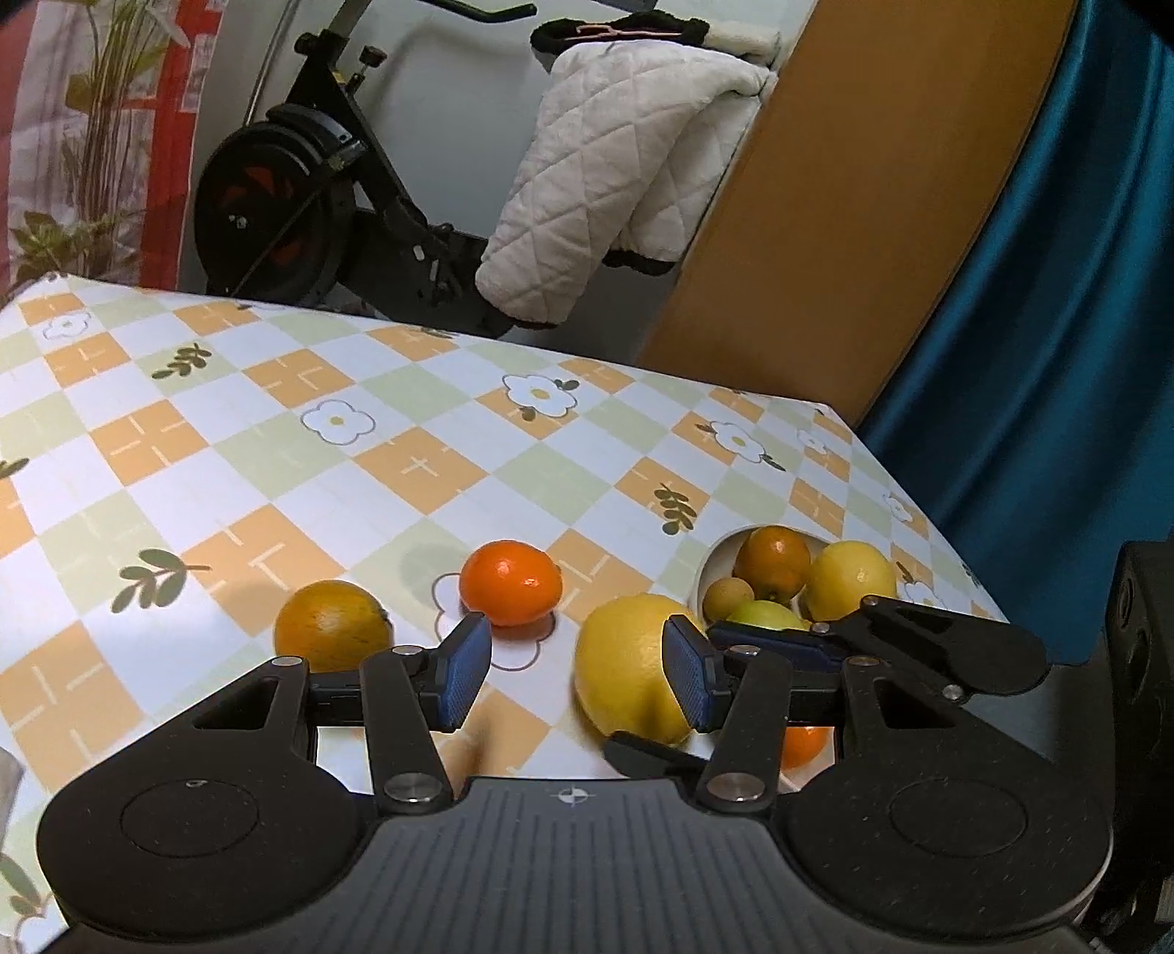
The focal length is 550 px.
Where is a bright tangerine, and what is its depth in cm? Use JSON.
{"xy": [511, 585], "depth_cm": 22.2}
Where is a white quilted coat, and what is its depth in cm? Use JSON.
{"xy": [610, 168], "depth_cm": 66.2}
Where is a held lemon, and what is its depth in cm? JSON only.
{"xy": [624, 675], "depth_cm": 19.2}
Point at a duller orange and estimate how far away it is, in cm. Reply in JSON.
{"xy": [333, 625], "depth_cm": 16.5}
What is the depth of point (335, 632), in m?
0.17
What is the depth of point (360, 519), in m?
0.25
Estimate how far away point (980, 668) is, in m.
0.15
